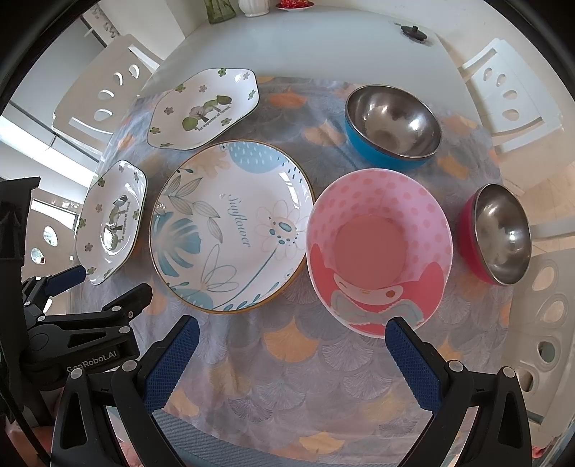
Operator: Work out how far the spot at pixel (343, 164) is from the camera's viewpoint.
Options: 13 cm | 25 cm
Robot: 25 cm
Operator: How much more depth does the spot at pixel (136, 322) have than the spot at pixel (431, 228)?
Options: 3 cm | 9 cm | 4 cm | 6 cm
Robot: 6 cm
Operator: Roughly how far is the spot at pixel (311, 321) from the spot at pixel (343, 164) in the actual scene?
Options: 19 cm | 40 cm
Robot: 19 cm
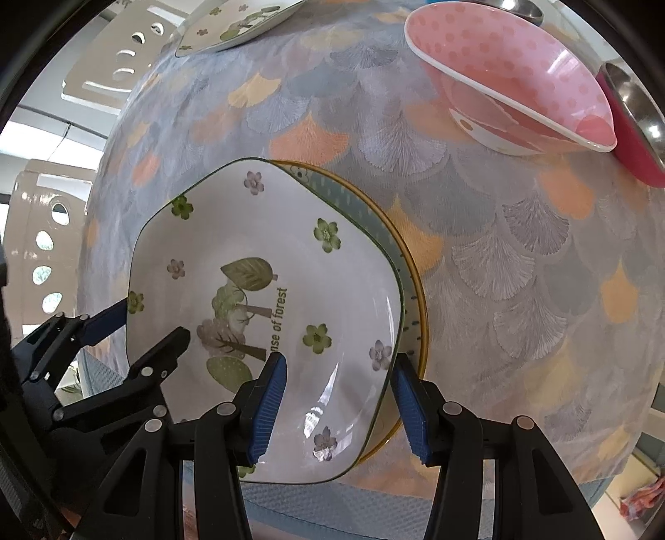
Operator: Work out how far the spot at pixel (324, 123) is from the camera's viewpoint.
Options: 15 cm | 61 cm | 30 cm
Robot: 15 cm
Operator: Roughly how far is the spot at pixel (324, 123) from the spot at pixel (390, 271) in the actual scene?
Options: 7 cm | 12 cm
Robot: 12 cm
